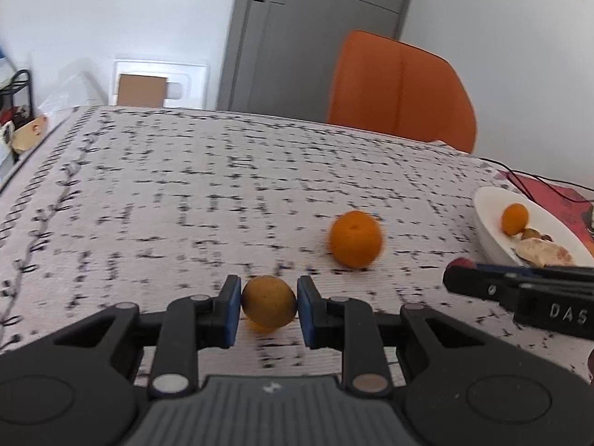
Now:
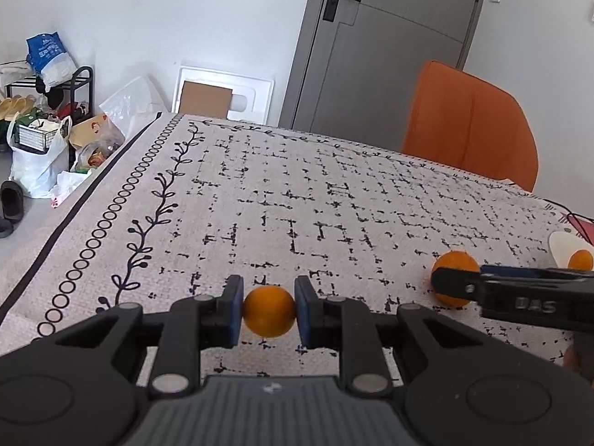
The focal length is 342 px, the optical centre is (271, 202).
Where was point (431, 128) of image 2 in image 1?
[356, 96]
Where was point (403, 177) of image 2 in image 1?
[315, 145]
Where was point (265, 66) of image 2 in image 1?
[199, 52]
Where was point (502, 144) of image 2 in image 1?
[436, 108]
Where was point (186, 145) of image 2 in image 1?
[95, 135]
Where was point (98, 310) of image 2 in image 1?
[3, 292]
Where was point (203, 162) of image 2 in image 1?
[109, 149]
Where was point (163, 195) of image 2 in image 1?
[67, 184]
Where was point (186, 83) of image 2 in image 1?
[122, 76]
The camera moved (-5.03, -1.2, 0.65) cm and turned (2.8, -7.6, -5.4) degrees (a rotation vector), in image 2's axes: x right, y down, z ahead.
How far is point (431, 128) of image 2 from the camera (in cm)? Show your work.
In image 1: (356, 96)
Lens distortion: too large to triangulate
Depth by eye ≈ 67.0 cm
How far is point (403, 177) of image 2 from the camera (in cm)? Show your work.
In image 1: (315, 145)
Lens distortion: too large to triangulate
Depth by eye ≈ 41.5 cm
